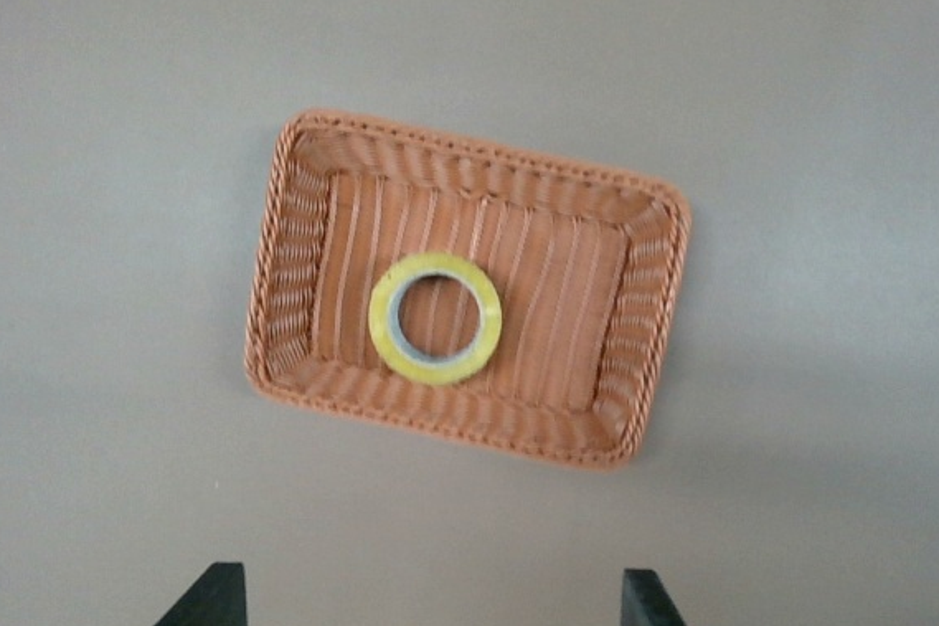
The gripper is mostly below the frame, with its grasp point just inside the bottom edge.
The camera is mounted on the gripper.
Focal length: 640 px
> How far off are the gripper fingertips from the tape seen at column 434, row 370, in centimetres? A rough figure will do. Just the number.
40
